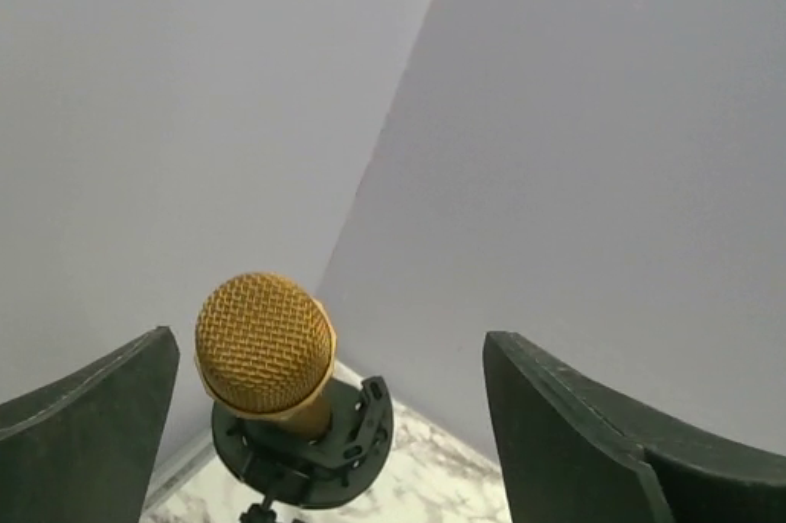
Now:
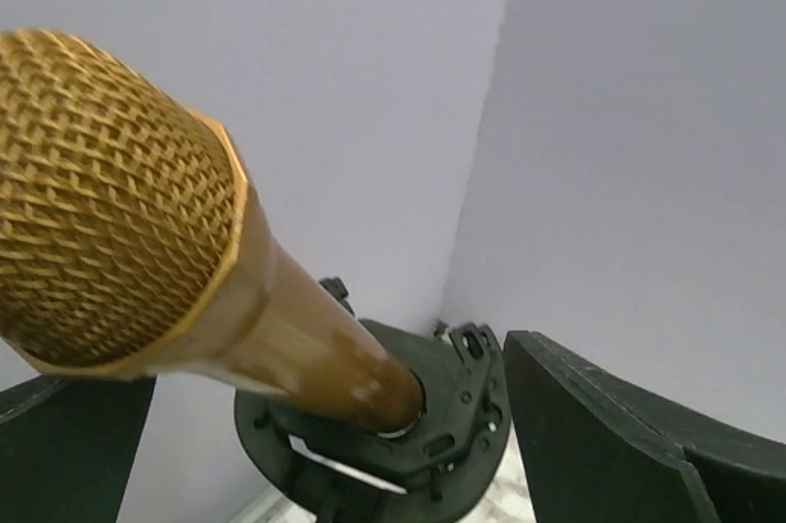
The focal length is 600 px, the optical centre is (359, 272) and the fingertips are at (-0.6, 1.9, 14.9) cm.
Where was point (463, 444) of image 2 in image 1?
[366, 452]
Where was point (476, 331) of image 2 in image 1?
[378, 382]
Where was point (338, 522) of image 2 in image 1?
[278, 498]
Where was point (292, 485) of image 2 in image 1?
[248, 474]
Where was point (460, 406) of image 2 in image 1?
[366, 428]
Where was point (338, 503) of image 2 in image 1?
[279, 486]
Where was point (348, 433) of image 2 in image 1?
[296, 441]
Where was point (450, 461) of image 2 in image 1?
[356, 462]
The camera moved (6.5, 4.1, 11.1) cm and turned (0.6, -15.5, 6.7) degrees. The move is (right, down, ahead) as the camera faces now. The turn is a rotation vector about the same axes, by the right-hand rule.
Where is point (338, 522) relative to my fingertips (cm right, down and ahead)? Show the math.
In image 1: (278, 498)
Lens distortion: small
With the camera's turn undone = (278, 498) rotated by (-0.6, 15.5, -6.7) degrees = (469, 505)
Disparity in x = 469 - 338 = 131 px
Pixels from centre = 469 - 359 = 110 px
Depth = (focal length * move right - pixels from centre * move ahead) / disparity = (600 * 6.5 - 110 * 11.1) / 131 = (3900 - 1221) / 131 = 2679 / 131 = 20.5 cm
Right of the camera = (x - centre x) * depth / focal length = (338 - 359) * 20.5 / 600 = -0.7 cm
Down from the camera = (y - centre y) * depth / focal length = (522 - 272) * 20.5 / 600 = 8.5 cm
From the fingertips = (right, down, depth) - fingertips = (-0.7, 8.5, 20.5) - (-0.6, 1.9, 14.9) = (-0.1, 6.6, 5.6) cm
If I closed now, would that point be between the fingertips? no
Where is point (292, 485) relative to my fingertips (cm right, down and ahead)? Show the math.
In image 1: (248, 474)
Lens distortion: small
With the camera's turn undone = (248, 474) rotated by (-0.6, 15.5, -6.7) degrees = (436, 481)
Disparity in x = 436 - 292 = 144 px
Pixels from centre = 436 - 359 = 77 px
Depth = (focal length * move right - pixels from centre * move ahead) / disparity = (600 * 6.5 - 77 * 11.1) / 144 = (3900 - 854.7) / 144 = 3045.3 / 144 = 21.1 cm
Right of the camera = (x - centre x) * depth / focal length = (292 - 359) * 21.1 / 600 = -2.4 cm
Down from the camera = (y - centre y) * depth / focal length = (485 - 272) * 21.1 / 600 = 7.5 cm
From the fingertips = (right, down, depth) - fingertips = (-2.4, 7.5, 21.1) - (-0.6, 1.9, 14.9) = (-1.8, 5.6, 6.2) cm
If I closed now, would that point be between the fingertips? no
